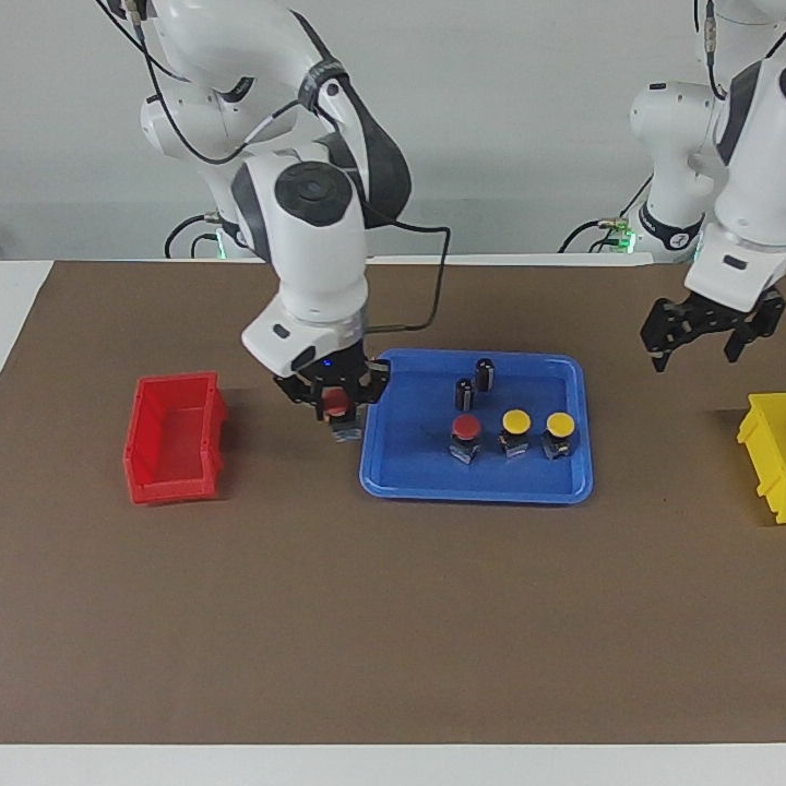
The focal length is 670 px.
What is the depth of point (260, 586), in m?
0.885
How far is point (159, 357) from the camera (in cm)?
110.2
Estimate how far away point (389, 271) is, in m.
1.226
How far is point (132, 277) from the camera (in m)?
1.205
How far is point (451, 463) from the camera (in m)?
0.995
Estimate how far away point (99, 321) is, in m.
1.140
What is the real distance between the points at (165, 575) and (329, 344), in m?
0.440
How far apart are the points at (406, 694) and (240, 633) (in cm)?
22.5
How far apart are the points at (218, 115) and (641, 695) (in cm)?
105.4
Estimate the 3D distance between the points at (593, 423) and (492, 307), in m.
0.286
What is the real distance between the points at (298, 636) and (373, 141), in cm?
60.0
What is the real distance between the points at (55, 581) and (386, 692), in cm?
46.5
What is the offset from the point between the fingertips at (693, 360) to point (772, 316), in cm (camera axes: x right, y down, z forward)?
6.4, -4.6, -6.3
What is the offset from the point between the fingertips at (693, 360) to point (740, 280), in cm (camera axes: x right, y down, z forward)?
-2.4, -6.4, -19.0
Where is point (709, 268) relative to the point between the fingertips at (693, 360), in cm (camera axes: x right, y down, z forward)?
-4.9, -7.6, -18.2
